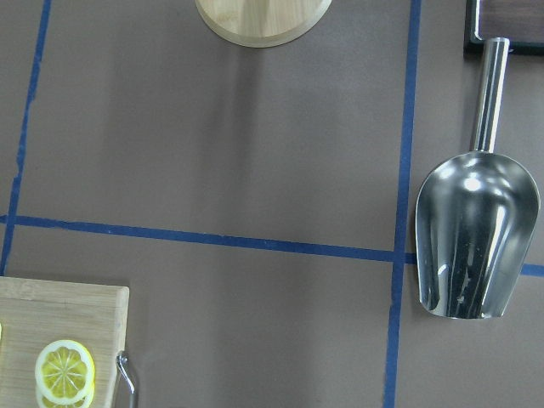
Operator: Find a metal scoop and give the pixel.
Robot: (477, 234)
